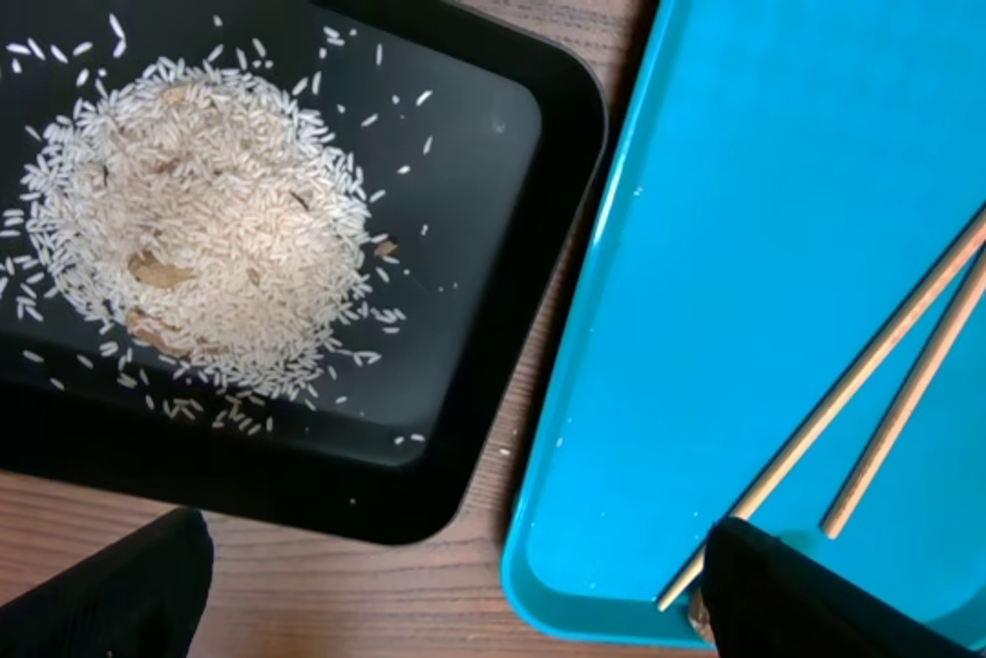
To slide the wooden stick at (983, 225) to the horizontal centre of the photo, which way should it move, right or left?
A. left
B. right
A
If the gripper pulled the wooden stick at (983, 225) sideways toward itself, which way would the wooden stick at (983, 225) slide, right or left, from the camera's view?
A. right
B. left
B
